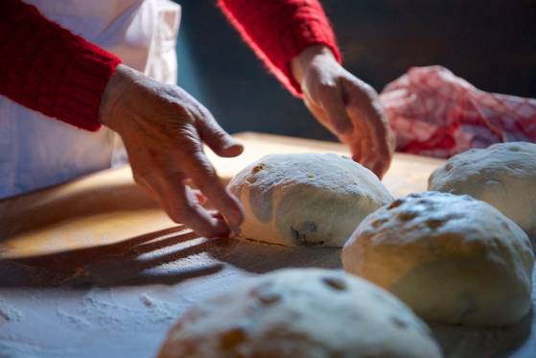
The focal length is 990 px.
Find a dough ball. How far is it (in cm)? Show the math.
Position in the image: (446, 259)
Edges: (354, 232), (530, 284)
Size in the image = sqrt((530 - 354)^2 + (284 - 232)^2) = 184 px
Actual size: about 16.0 cm
Distance = focal length * actual size / size in the image = 990 * 16.0 / 184 = 86.1 cm
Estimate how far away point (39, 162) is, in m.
1.245
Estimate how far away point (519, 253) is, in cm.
87.4
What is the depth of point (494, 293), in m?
0.844
